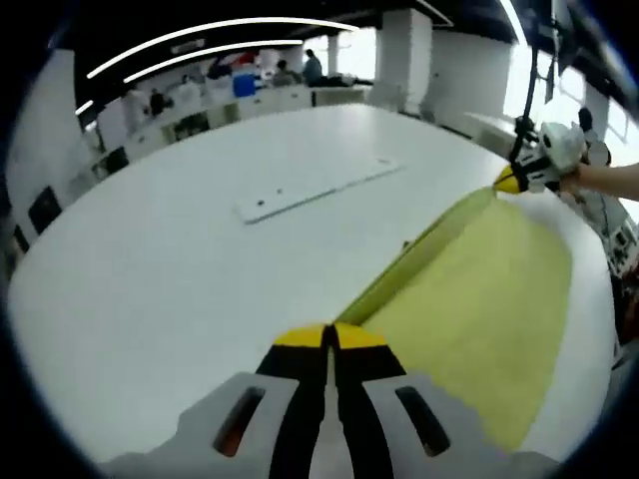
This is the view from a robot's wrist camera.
Q1. Say which is more distant from the camera: the spot at pixel [438, 76] or the spot at pixel [160, 264].
A1. The spot at pixel [438, 76] is more distant.

Q2. Say which is more distant from the camera: the spot at pixel [401, 165] or the spot at pixel [365, 248].
A2. The spot at pixel [401, 165] is more distant.

Q3. Say which is more distant from the camera: the spot at pixel [161, 329] or the spot at pixel [358, 56].
A3. The spot at pixel [358, 56] is more distant.

Q4. how far away is the spot at pixel [488, 336] from the camera in this shot
Answer in centimeters.
A4. I'd estimate 12.0 centimetres.

Q5. I'm wondering how far the spot at pixel [488, 336] is from the spot at pixel [358, 56]. Answer in centimeters.
A5. Close to 551.6 centimetres.

Q6. How far are the spot at pixel [401, 165] and the spot at pixel [160, 264] from each other (centimeters)?
A6. They're about 39.1 centimetres apart.

Q7. how far is it the spot at pixel [365, 248] to the spot at pixel [161, 329]
Answer in centimeters.
A7. 20.8 centimetres

